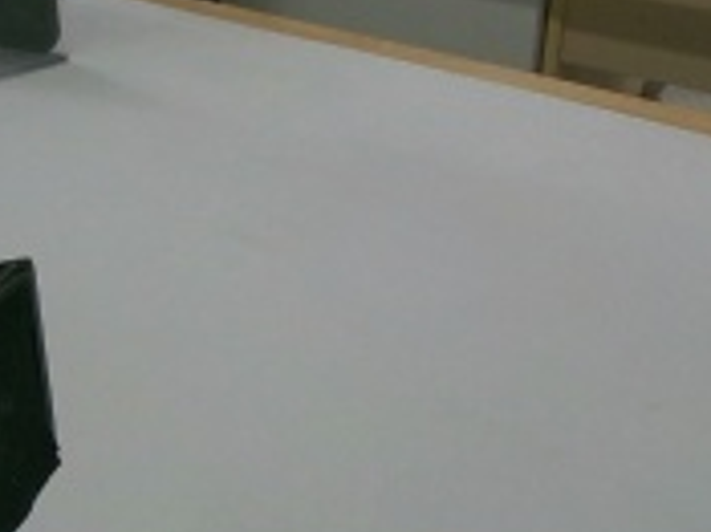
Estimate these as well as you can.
**How much distance separates the camera from the bare worktop @ (440, 359)?**
255 mm

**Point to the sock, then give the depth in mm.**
I don't see any sock in this image.

**Could you estimate how far the surface at (379, 75) is from the camera?**
484 mm

